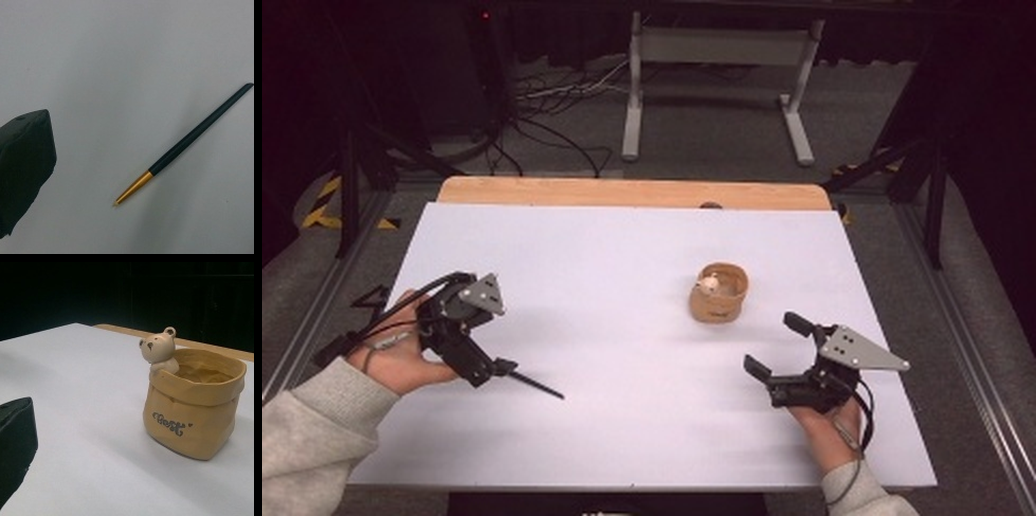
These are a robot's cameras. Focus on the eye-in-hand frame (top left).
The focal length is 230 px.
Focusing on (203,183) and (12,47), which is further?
(12,47)

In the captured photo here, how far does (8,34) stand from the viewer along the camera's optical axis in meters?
0.224

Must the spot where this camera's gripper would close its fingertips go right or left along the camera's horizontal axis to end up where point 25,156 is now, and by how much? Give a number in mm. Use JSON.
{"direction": "left", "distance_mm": 52}

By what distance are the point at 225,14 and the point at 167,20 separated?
0.050 meters

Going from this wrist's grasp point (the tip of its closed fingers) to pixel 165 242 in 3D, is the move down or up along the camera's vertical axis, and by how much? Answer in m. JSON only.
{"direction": "down", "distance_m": 0.084}

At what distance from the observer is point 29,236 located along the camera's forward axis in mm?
196

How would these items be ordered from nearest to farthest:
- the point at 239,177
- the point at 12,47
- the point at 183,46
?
the point at 239,177 → the point at 183,46 → the point at 12,47

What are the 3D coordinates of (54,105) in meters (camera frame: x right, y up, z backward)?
(-0.063, 0.019, -0.207)

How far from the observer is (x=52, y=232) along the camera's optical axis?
19.3 cm

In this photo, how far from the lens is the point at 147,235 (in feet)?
0.587

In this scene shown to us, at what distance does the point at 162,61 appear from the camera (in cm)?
19.4

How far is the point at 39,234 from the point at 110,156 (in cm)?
8.7

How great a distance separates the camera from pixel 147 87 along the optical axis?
0.194 metres

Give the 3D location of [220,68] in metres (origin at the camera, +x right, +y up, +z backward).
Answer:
(0.078, 0.049, -0.185)

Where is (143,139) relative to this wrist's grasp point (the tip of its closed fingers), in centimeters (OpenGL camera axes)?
(-0.7, -0.4, -7.8)

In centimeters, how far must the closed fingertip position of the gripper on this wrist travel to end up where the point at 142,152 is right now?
7.9

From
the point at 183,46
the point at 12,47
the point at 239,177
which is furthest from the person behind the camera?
the point at 12,47

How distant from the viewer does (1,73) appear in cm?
22.0

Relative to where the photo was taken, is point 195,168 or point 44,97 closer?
point 195,168

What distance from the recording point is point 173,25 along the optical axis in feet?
0.645

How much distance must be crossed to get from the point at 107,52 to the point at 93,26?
0.093ft

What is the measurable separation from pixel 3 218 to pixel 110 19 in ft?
0.618

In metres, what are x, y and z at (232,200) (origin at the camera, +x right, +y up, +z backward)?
(0.082, -0.057, -0.171)

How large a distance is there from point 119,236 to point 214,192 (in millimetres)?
83

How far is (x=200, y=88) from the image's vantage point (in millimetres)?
186

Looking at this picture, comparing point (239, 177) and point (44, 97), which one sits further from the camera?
point (44, 97)

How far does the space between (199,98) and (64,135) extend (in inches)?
4.68
